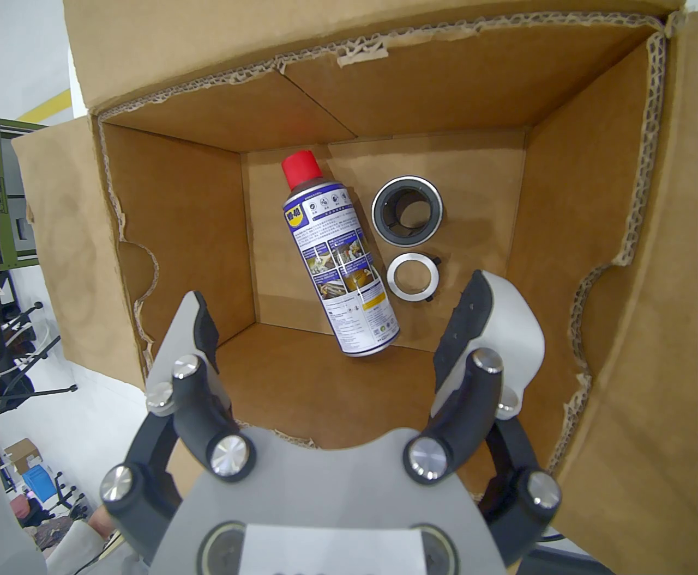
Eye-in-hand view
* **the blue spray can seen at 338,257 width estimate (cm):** 5.8
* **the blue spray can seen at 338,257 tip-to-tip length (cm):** 19.6
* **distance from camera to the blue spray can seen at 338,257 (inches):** 9.0
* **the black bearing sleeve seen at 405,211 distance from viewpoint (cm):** 25.5
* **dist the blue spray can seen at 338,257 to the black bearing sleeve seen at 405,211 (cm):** 8.5
